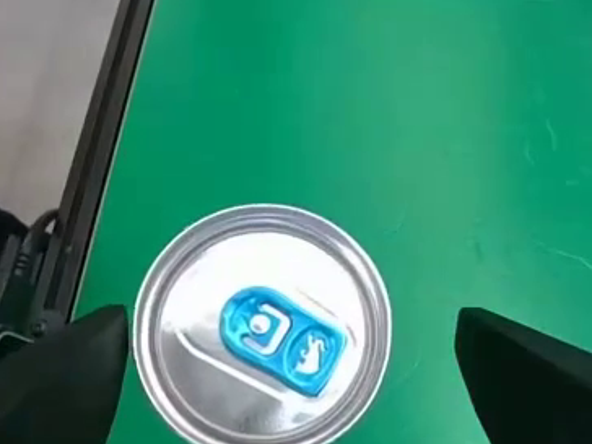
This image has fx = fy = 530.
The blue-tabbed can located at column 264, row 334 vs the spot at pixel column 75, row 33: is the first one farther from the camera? No.
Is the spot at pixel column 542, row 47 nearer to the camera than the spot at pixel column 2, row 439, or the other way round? The spot at pixel column 2, row 439.
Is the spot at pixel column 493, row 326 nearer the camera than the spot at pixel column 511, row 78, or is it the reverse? The spot at pixel column 493, row 326.
